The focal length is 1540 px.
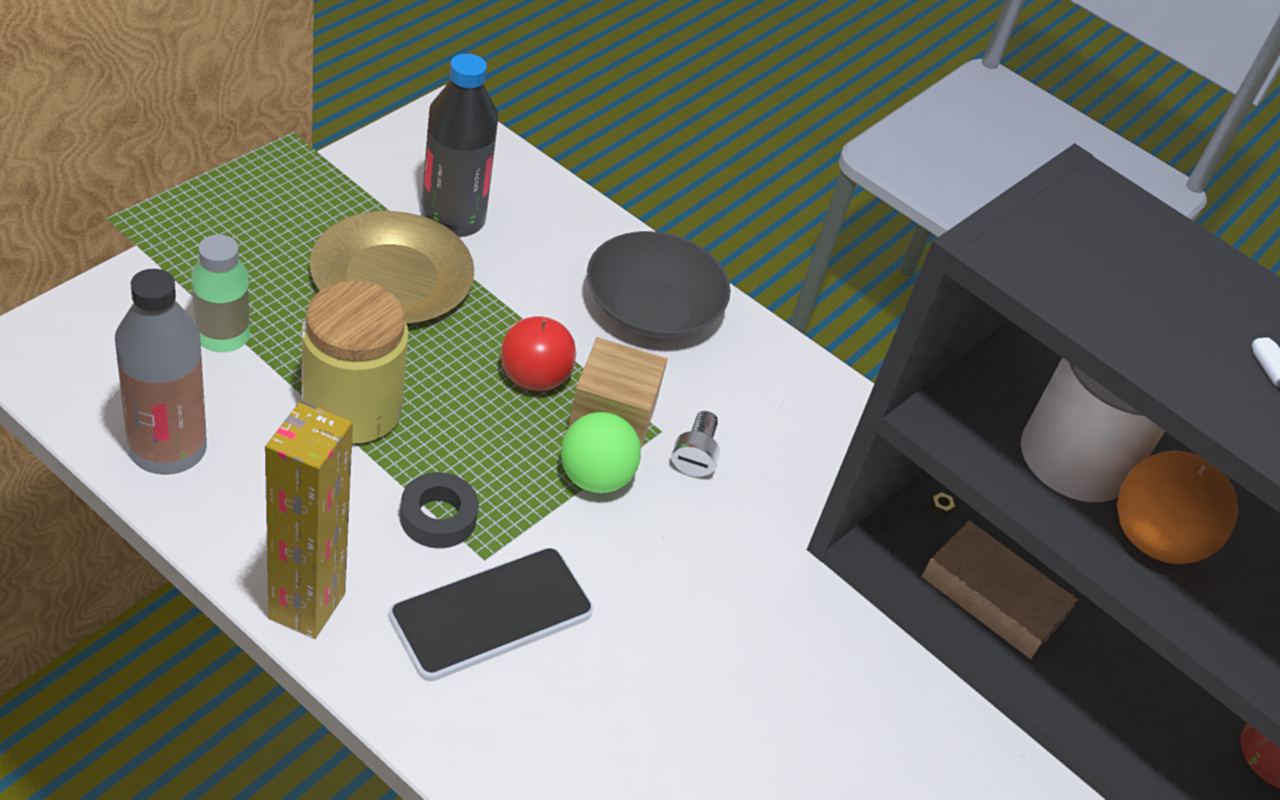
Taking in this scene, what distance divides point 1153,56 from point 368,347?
2764 millimetres

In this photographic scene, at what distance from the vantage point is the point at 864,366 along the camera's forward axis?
2.631 metres

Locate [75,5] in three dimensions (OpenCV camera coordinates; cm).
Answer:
(-51.6, -36.1, 140.9)

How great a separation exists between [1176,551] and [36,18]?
41.88 inches

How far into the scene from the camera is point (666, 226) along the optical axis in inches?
109.80

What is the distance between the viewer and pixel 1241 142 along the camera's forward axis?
3279mm

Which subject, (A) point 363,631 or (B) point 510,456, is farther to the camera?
(B) point 510,456

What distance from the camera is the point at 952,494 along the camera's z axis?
4.204ft

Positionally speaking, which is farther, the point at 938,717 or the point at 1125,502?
the point at 938,717

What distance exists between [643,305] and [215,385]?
38.1cm

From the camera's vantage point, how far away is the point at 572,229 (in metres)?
1.448

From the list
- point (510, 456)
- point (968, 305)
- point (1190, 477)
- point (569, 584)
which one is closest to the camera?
point (1190, 477)

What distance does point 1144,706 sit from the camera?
116.9 centimetres

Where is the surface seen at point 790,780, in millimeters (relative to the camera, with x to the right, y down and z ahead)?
(107, 270, 1095)

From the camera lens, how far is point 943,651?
1177mm

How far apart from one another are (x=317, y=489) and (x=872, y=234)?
202.8 centimetres

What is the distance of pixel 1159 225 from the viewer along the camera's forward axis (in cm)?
104.4
